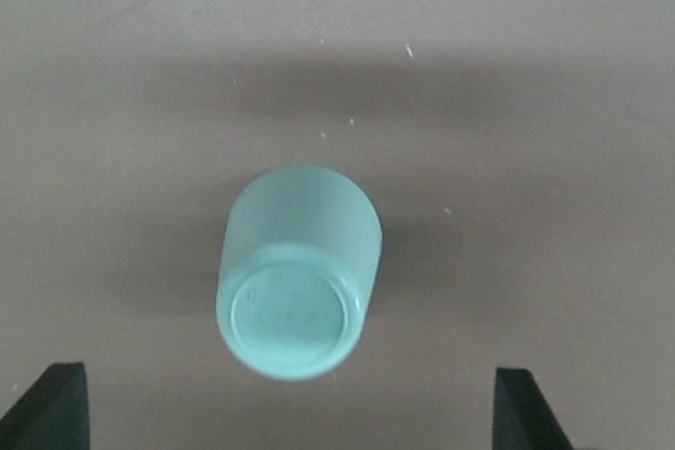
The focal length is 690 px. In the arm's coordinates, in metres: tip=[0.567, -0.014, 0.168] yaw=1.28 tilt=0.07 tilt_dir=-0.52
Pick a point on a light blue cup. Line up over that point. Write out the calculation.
Light blue cup: at (306, 233)
Where the gripper would land: (317, 236)
Error right in the picture ≈ -0.004 m
Error up in the picture ≈ 0.001 m
Picture right, in the arm's axes = (cos(yaw), sin(yaw)) = (cos(1.28), sin(1.28)) = (0.287, 0.958)
Picture up, in the arm's axes = (-sin(yaw), cos(yaw)) = (-0.958, 0.287)
Move = error right · picture right + error up · picture up = -0.004 · (0.287, 0.958) + 0.001 · (-0.958, 0.287) = (-0.002, -0.004) m
Target = tip + move = (0.567, -0.014) + (-0.002, -0.004) = (0.565, -0.018) m
Length of the move = √((-0.002)² + (-0.004)²) = 0.004 m
Lined up before moving (within 0.02 m)? 0.004 < 0.02, so yes
